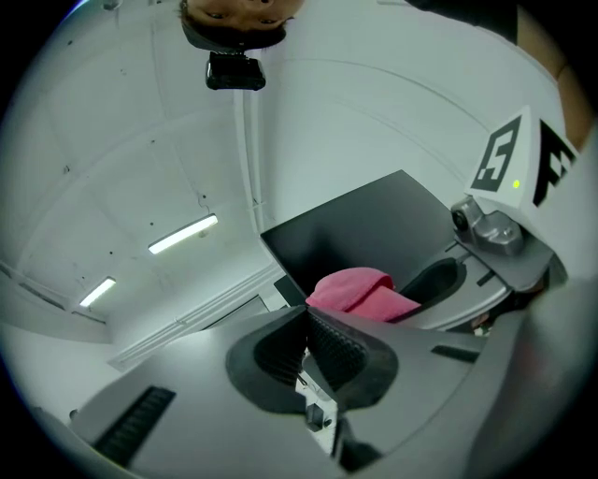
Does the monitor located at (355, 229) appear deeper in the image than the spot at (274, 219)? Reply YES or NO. NO
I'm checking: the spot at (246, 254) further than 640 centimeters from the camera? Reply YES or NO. NO
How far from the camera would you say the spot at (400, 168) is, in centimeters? 75.9 centimeters
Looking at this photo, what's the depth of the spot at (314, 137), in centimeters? 117.6 centimeters
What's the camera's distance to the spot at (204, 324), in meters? 2.500 meters
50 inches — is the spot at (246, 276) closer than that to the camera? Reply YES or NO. NO
